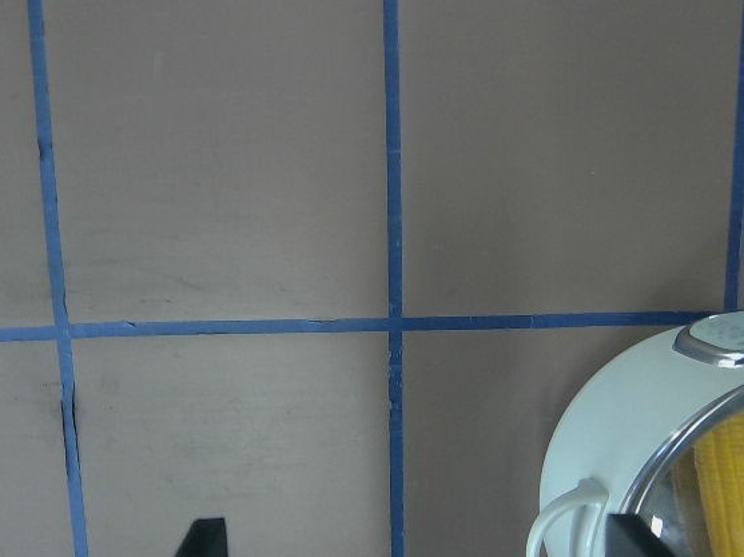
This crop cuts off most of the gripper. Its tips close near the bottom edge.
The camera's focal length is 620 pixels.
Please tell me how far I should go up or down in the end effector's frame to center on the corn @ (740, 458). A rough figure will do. 5 cm down
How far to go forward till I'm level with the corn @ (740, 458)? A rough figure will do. 19 cm
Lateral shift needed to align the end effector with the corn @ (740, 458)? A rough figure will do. 21 cm to the right
